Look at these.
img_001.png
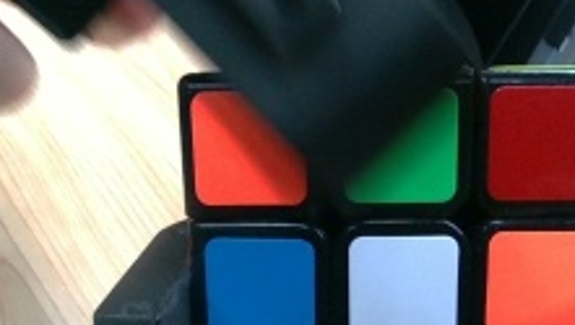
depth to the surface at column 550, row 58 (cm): 145.1
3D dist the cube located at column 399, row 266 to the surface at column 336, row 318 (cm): 1.2
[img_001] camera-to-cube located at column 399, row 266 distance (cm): 7.4
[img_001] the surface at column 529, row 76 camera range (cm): 7.0
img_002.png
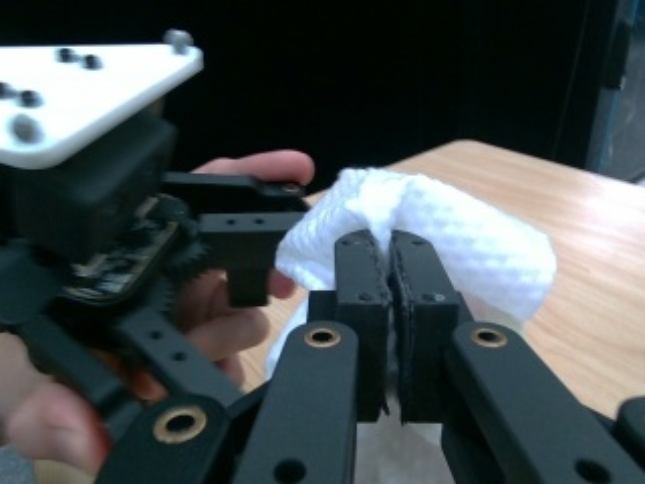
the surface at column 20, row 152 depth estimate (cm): 8.6
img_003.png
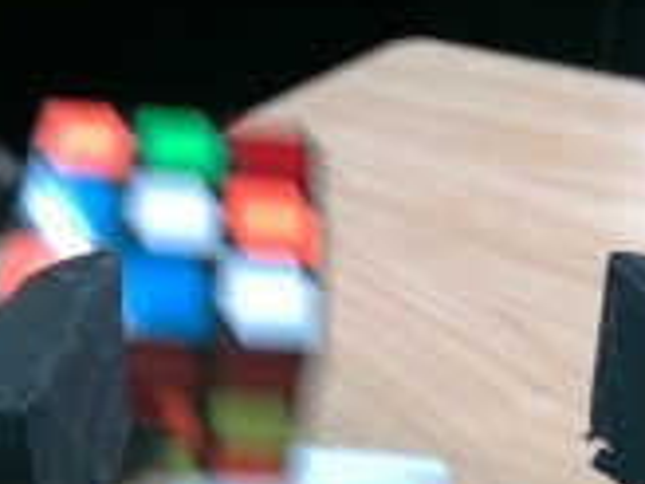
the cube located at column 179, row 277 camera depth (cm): 15.1
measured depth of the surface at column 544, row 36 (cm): 142.3
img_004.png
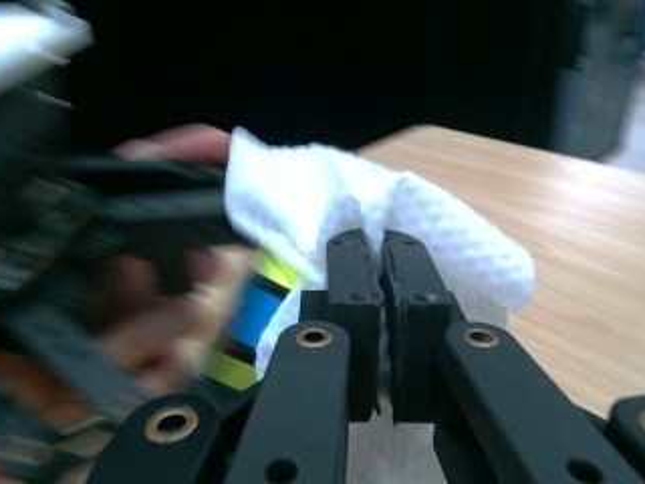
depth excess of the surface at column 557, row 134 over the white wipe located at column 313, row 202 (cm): 124.2
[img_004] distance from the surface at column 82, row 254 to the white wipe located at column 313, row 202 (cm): 7.3
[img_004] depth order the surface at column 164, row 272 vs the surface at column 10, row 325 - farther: surface at column 164, row 272
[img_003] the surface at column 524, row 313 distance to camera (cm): 38.0
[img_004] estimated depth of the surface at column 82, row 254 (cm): 13.6
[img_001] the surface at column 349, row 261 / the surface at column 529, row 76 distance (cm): 3.3
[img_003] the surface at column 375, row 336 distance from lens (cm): 38.0
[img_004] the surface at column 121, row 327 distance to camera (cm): 16.9
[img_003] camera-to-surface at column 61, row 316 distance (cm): 7.9
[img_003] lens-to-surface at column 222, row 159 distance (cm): 17.2
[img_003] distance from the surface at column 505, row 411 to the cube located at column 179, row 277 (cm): 21.1
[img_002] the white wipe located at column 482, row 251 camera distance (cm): 10.1
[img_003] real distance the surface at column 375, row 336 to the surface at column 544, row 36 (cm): 116.0
